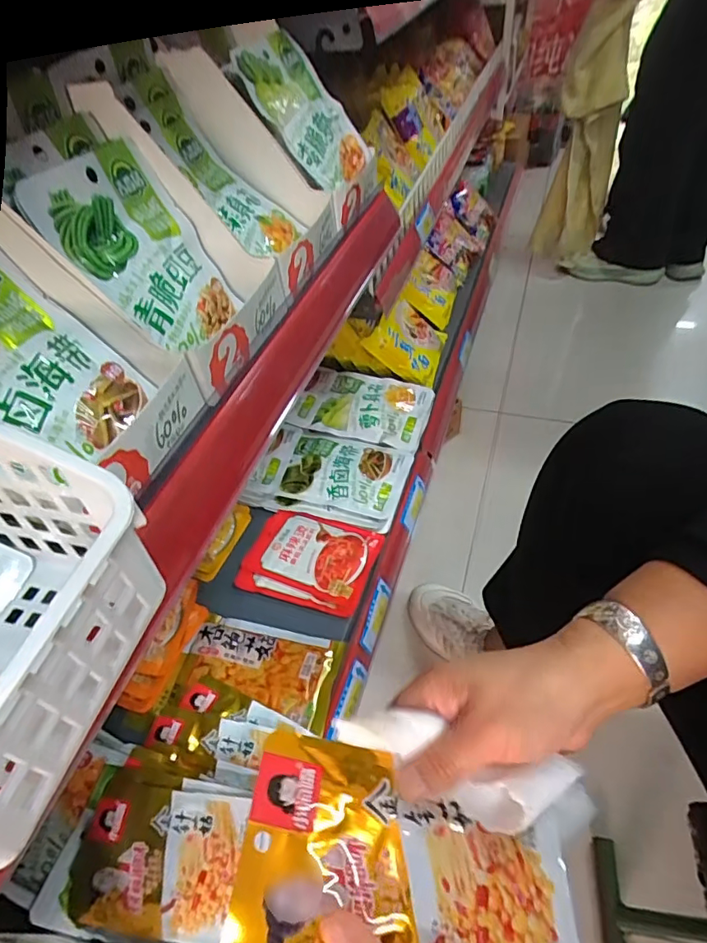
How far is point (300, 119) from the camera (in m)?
0.444
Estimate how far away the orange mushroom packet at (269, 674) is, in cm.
58.0
